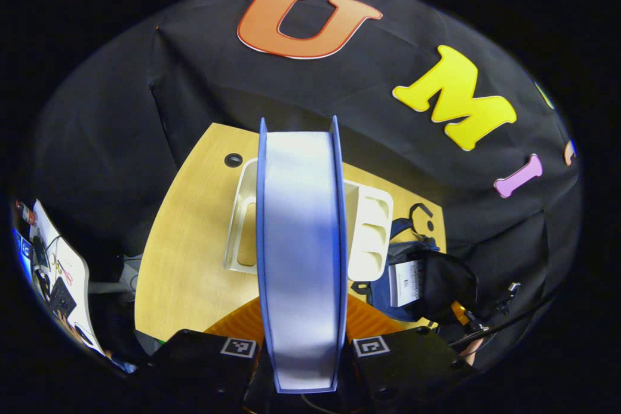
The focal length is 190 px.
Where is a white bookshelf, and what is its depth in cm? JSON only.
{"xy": [369, 230], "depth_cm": 39.5}
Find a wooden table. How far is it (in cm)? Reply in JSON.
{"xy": [190, 257], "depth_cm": 39.3}
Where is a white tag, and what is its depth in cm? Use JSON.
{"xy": [406, 283], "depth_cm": 49.2}
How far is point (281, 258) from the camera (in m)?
0.089
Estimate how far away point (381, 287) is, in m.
0.496
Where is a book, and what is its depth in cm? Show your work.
Location: (301, 257)
Opposite edges: (257, 257), (346, 254)
Size in the image = √((346 − 257)² + (257 − 254)²) = 89 px
Physical size ≈ 4.4 cm
Distance from the camera = focal length × physical size ÷ size in the image = 190 × 4.4 ÷ 89 = 9.4 cm
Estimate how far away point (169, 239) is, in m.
0.387
